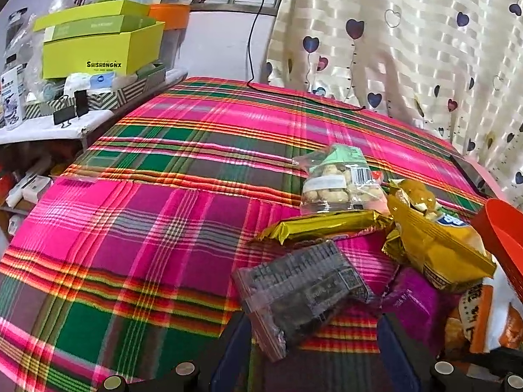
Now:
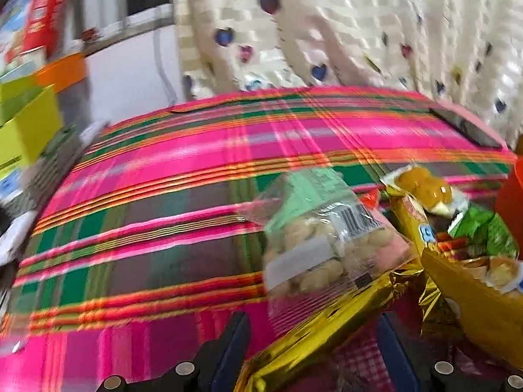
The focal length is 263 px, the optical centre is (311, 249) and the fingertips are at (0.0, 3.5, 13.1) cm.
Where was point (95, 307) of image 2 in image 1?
[172, 176]
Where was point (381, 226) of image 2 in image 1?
[377, 186]
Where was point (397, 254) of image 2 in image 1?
[381, 208]
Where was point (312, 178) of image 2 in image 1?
[347, 149]
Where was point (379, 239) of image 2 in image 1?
[373, 193]
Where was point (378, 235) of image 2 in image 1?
[374, 191]
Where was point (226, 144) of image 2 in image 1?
[289, 123]
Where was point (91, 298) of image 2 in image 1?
[170, 171]
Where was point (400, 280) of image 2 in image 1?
[379, 218]
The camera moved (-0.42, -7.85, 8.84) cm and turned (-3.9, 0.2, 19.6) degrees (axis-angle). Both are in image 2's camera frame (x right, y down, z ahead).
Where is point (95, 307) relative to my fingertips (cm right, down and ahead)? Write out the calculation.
Same point in image 1: (172, 176)
Lens distortion: too large to triangulate
Depth by eye ≈ 13.8 cm
Right of the camera ≈ -15.6 cm
Down from the camera ≈ 4.1 cm
Offset = (right, down, depth) - fingertips = (-15.6, 4.1, 13.8) - (0.0, 3.5, 13.1) = (-15.6, 0.6, 0.7) cm
Would closing now pinch that exact spot? no
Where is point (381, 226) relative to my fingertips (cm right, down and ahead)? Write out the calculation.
Same point in image 1: (377, 186)
Lens distortion: small
With the camera's turn undone = (377, 186) rotated by (3.9, -0.2, -19.6) degrees = (349, 148)
Disparity in y = 148 - 226 = -78 px
Pixels from centre = 148 - 249 = -101 px
Depth = (focal length × move down - pixels from centre × move ahead) / disparity = (263 × (-7.85) - (-101) × 8.84) / (-78) = (-2064.55 - (-892.84)) / (-78) = -1171.71 / (-78) = 15.0 cm
Right of the camera = (x - centre x) × depth / focal length = (381 - 311) × 15.0 / 263 = 4.0 cm
Down from the camera = (y - centre y) × depth / focal length = (226 - 249) × 15.0 / 263 = -1.3 cm
Offset = (right, down, depth) - fingertips = (4.0, -1.3, 15.0) - (0.0, 3.5, 13.1) = (4.0, -4.8, 1.9) cm
Would closing now pinch that exact spot? no
